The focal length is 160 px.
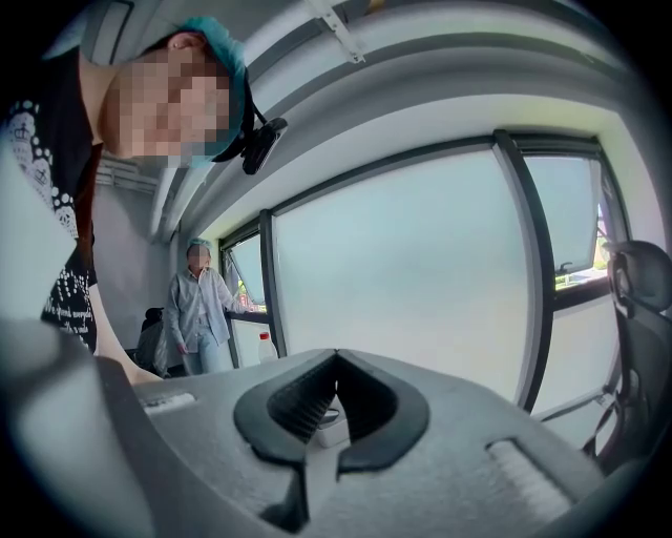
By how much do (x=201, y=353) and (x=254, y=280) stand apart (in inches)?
34.45

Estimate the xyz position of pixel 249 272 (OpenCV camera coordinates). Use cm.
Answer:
(-97.5, 4.9, 159.2)

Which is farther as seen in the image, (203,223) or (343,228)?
(203,223)

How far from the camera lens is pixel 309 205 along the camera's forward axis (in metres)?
1.112

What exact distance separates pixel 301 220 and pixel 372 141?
27.98 inches

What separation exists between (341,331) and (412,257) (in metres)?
0.622

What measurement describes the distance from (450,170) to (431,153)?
0.144 m

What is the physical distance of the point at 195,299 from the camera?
3.019 ft

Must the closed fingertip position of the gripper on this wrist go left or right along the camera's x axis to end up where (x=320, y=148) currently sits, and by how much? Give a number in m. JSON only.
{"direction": "left", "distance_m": 0.082}

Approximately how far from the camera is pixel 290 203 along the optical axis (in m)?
1.112

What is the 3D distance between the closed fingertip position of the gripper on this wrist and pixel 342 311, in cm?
90.4

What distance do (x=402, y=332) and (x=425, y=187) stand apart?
81.5 cm

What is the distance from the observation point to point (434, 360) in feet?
2.381

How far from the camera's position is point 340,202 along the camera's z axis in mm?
995

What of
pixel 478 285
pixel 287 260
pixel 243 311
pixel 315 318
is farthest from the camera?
pixel 243 311

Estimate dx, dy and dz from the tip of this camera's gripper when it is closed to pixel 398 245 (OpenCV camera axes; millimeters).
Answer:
(332, -178, 725)

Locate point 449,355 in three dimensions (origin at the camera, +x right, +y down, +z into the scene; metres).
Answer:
(0.597, 0.471, 0.688)

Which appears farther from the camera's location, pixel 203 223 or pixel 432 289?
pixel 203 223

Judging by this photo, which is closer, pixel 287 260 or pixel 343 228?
pixel 343 228

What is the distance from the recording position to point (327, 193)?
3.395 feet

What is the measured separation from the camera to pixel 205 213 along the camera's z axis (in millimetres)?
1280

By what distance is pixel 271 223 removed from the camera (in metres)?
1.223

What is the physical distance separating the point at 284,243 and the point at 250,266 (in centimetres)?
64.0

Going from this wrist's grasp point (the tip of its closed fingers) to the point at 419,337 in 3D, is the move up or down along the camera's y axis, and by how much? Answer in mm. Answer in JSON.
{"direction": "down", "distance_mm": 326}

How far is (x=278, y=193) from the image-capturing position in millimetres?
1014

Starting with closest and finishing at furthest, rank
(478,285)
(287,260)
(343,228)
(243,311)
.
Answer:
(478,285)
(343,228)
(287,260)
(243,311)

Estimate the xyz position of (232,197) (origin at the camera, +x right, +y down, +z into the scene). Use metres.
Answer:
(-0.790, -0.529, 0.992)
